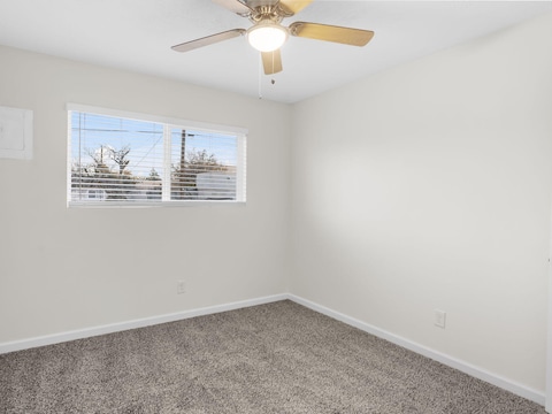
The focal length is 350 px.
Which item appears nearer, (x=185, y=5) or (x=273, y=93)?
(x=185, y=5)

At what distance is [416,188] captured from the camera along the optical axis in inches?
118

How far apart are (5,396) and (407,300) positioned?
2.99 m

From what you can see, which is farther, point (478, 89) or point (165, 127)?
point (165, 127)

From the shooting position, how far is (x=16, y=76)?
2605 mm

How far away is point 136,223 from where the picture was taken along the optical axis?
320cm

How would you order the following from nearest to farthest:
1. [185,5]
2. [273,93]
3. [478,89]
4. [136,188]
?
[185,5] → [478,89] → [136,188] → [273,93]

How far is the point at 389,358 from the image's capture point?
2.84m

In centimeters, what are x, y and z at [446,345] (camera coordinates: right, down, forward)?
(129, 106, 280)

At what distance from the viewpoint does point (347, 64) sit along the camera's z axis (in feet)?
10.1

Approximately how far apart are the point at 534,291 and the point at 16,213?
371cm

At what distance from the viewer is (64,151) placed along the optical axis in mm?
2829

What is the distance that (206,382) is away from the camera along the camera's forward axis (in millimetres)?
2358

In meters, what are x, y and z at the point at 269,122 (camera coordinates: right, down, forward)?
(-0.08, -0.99, 4.13)

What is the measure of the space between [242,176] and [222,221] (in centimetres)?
57

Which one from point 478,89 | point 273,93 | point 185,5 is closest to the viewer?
point 185,5

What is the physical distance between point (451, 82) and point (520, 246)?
4.15ft

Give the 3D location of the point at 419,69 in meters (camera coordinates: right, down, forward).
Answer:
(1.15, -1.11, 2.96)

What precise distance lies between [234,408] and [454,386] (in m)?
1.48

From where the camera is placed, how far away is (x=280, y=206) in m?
4.26

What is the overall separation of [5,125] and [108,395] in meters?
2.13

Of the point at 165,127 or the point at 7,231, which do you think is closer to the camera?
the point at 7,231

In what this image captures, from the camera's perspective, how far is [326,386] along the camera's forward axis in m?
2.38
